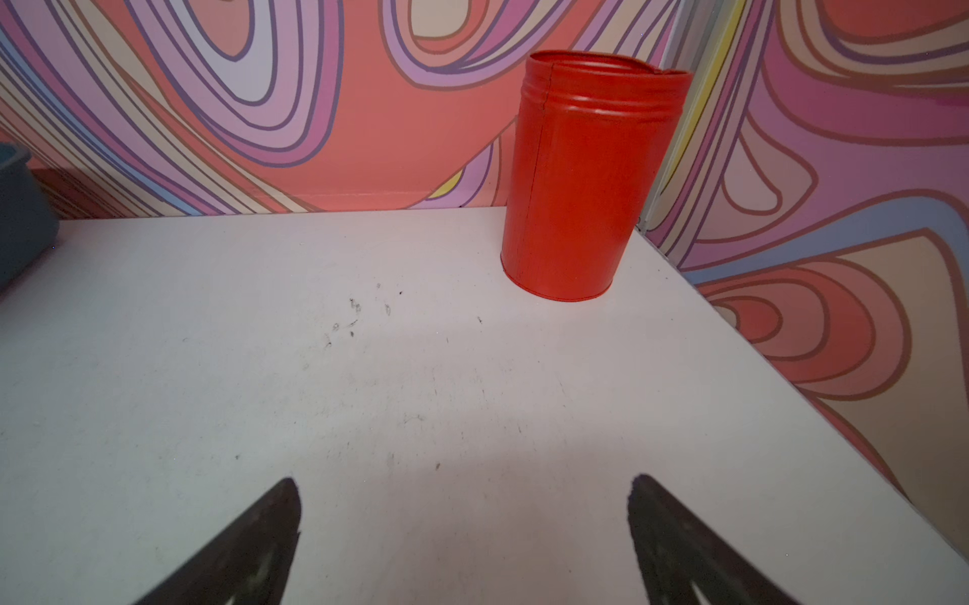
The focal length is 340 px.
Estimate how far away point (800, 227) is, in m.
0.275
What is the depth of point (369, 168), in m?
0.408
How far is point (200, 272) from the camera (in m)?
0.297
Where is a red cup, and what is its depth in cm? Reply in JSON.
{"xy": [600, 110], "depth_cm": 21.6}
